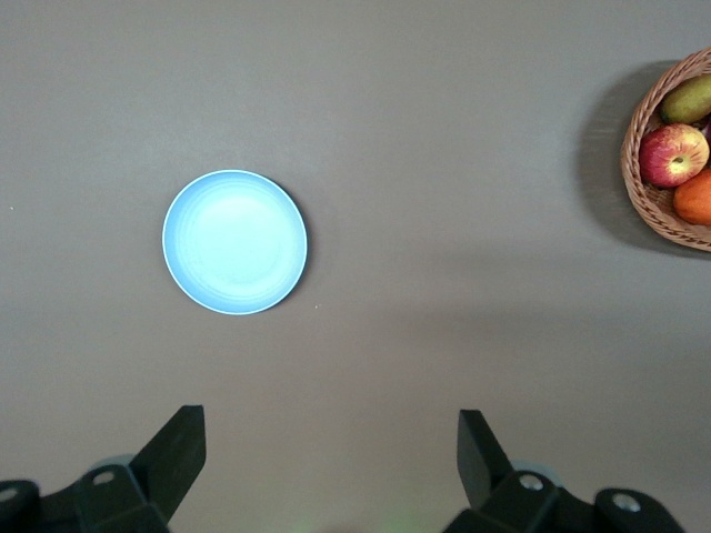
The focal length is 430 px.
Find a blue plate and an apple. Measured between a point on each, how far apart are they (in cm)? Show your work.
Blue plate: at (233, 228), depth ≈ 60.6 cm
Apple: at (672, 150), depth ≈ 50.7 cm
Gap across the image ≈ 55.5 cm
Depth gap = 60.6 - 50.7 = 9.9 cm
Distance = √(gap across the image² + depth gap²) = √(55.5² + 9.9²) = 56.4 cm
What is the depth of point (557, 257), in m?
0.612
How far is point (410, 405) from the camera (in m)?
0.652
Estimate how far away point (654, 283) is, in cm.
61.7
